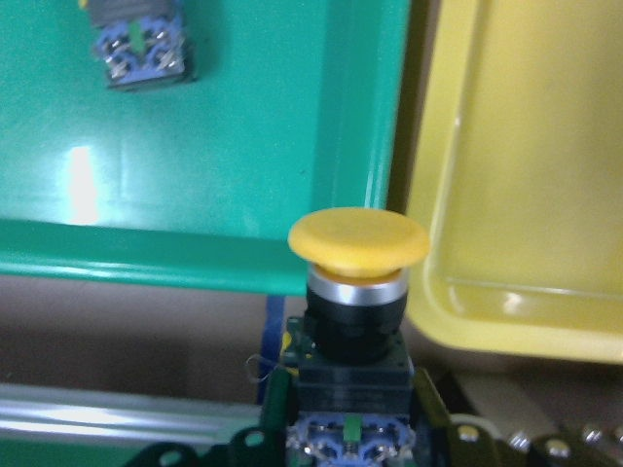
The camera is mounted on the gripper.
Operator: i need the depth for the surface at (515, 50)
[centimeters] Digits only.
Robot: 21.2
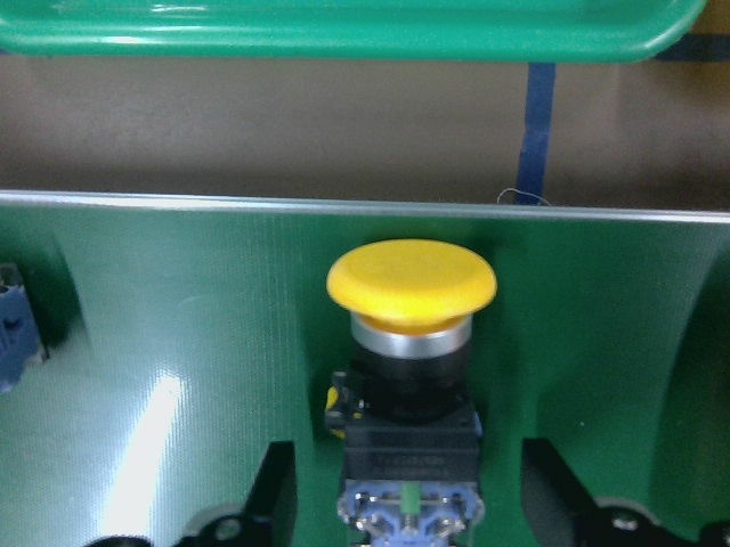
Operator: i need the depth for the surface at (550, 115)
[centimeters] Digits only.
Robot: 19.9
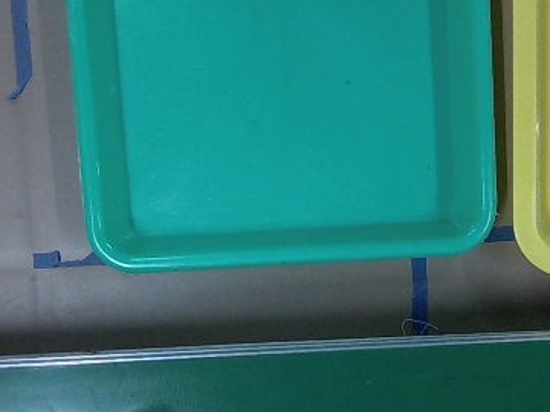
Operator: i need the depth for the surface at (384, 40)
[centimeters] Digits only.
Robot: 45.3
